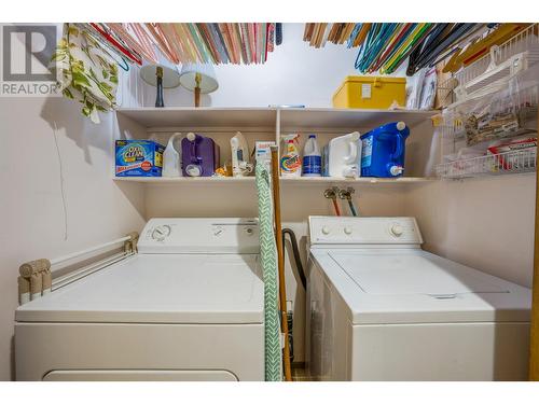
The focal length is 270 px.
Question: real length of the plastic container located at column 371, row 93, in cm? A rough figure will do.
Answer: It measures roughly 31cm.

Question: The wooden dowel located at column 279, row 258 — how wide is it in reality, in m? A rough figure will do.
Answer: I'd say 0.02m.

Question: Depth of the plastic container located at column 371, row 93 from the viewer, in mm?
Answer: Close to 1159mm.

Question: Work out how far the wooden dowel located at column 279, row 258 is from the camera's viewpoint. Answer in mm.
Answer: Maybe 913mm.

